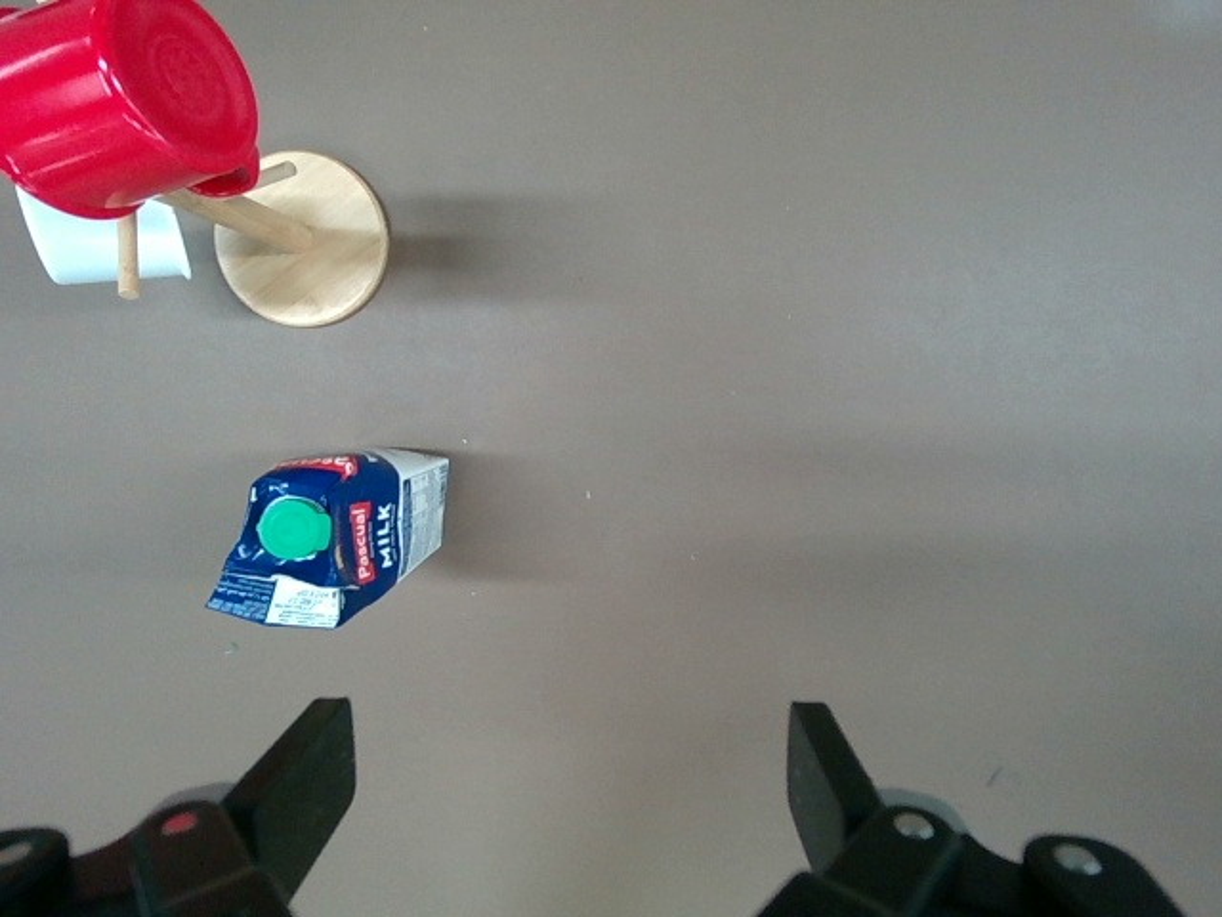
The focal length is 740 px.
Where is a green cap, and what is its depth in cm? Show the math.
Position in the image: (294, 526)
Endpoints: (256, 528), (331, 528)
Apparent size = 331 − 256 = 75 px
Real size ≈ 3.6 cm
Depth = focal length × real size / apparent size = 740 × 3.6 / 75 = 35.5 cm
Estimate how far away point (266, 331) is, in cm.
55.8
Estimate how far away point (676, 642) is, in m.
0.588
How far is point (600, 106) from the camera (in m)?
0.538
